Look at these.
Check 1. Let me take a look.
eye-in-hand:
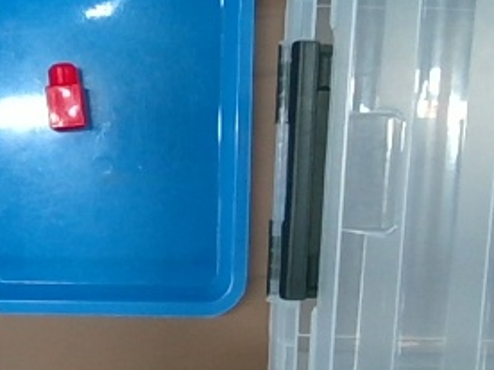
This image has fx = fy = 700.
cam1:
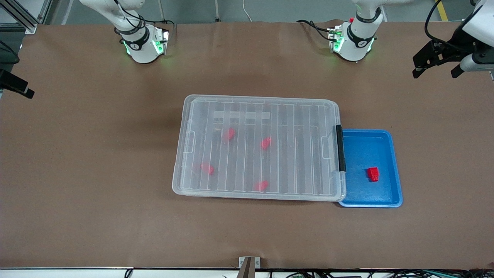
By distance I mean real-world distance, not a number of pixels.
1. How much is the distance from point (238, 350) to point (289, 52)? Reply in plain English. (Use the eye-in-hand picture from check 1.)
Roughly 30.4 cm.
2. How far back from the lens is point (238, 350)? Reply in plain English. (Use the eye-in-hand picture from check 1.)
About 66.8 cm.
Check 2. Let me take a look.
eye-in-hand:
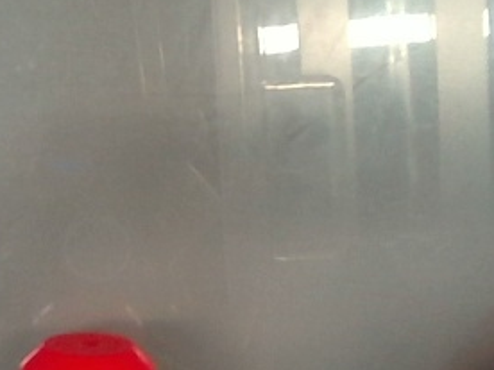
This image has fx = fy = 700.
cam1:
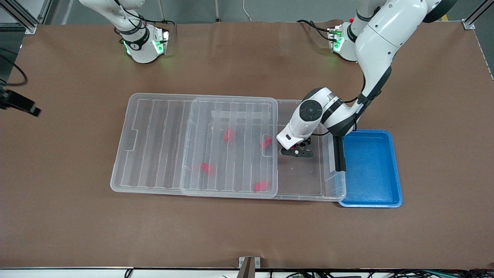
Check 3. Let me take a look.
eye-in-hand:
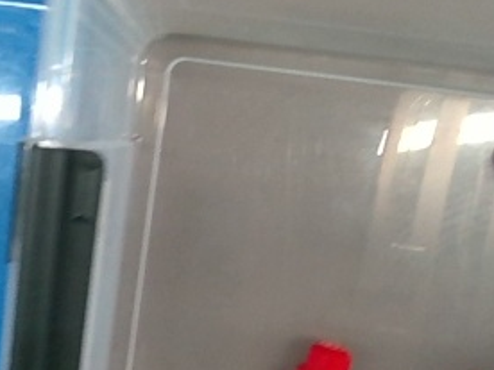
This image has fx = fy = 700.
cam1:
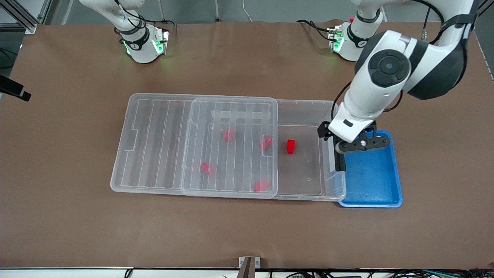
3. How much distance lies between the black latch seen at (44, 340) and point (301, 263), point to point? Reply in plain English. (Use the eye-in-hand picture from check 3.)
Roughly 21.5 cm in a straight line.
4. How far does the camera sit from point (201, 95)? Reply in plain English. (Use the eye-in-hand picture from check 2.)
Maybe 14.8 cm.
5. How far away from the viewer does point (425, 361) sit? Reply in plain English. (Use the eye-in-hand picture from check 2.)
Estimated at 16.3 cm.
